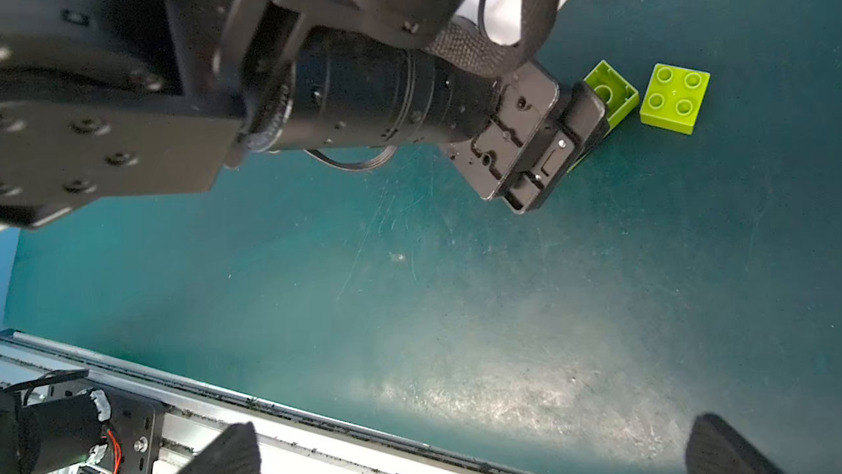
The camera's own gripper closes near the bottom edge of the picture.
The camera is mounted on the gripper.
camera view, up or down, to get the fingers pointed at the square lime lego at (676, 85)
Tell me briefly.
Up, as the camera sees it.
How far in the gripper's pointing direction does the square lime lego at (676, 85) lie beyond the fingertips? (Unit: m) Tell me briefly.
0.214 meters along the approach axis.
I'm aiming for the square lime lego at (676, 85): left or right from here? Tell me briefly.
The square lime lego at (676, 85)? right.
